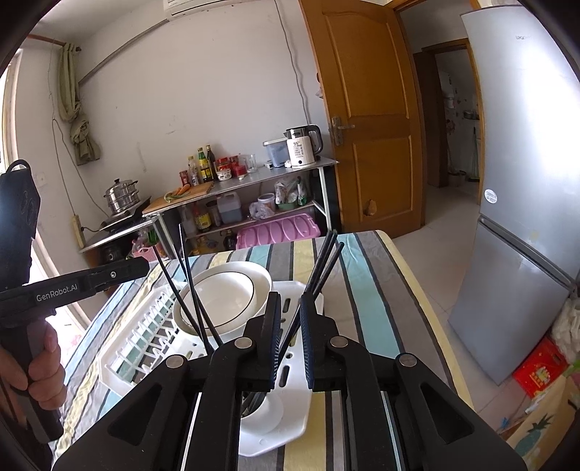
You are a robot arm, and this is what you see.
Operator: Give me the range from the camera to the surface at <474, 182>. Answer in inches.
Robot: Depth: 96.5 inches.
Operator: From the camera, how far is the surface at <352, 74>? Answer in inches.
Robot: I'd estimate 41.8 inches.
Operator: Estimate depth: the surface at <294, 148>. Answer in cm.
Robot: I'd say 117.3 centimeters.
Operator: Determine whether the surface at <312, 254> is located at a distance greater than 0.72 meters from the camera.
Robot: No.
